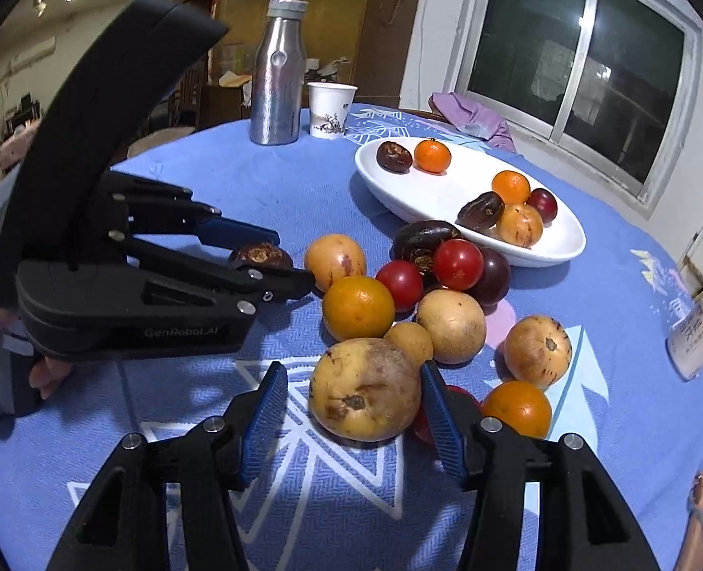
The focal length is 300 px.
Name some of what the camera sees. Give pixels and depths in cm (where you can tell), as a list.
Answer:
- big blotchy tan fruit (363, 387): 10.5 cm
- red tomato (423, 427)

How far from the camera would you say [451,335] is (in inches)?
5.64

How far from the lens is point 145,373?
0.410ft

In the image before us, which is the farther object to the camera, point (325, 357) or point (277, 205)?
point (277, 205)

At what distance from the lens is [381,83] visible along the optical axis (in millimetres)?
1166

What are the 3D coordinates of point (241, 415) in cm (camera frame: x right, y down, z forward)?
(-3.3, 3.9, 7.9)

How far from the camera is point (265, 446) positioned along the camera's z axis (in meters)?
0.080

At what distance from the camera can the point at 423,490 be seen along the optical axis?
0.106 m

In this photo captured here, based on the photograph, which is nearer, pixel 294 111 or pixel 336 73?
pixel 294 111

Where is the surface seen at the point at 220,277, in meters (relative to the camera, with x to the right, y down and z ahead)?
(-0.050, -0.003, 0.105)

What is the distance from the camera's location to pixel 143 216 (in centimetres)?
12.1

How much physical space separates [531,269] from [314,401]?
0.740ft

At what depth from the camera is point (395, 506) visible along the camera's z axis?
3.95 inches

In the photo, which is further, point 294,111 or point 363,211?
point 294,111

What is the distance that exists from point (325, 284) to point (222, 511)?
0.137m

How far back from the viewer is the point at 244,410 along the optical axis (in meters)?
0.081

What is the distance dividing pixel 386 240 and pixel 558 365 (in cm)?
15.7
